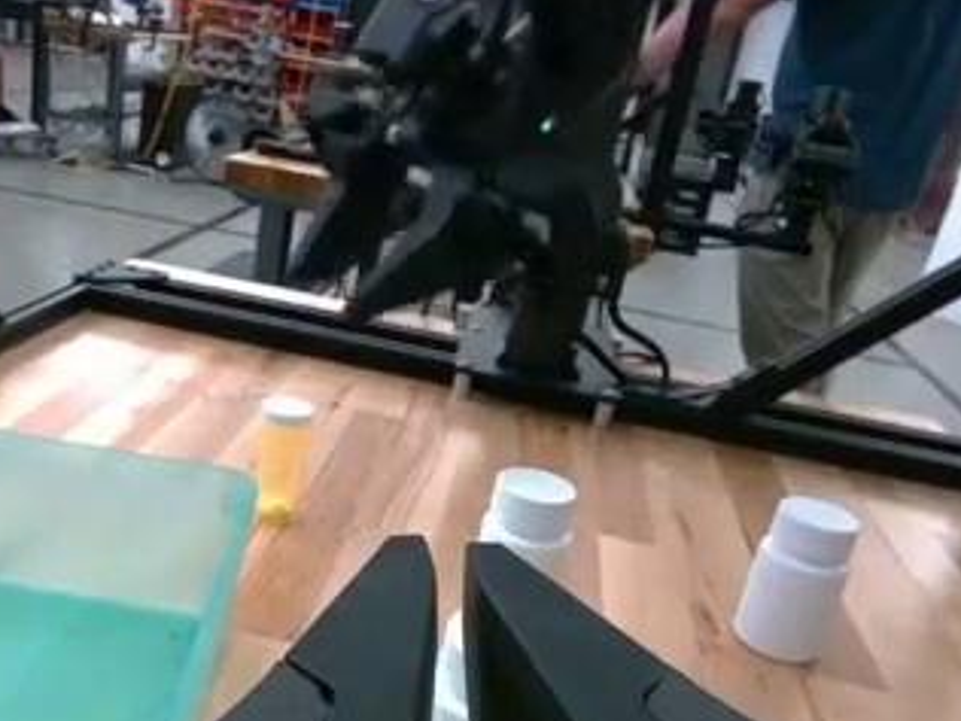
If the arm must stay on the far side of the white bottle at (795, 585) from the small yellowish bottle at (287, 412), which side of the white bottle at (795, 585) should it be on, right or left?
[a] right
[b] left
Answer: [a]
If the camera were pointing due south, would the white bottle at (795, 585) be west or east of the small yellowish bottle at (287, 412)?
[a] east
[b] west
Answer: [b]
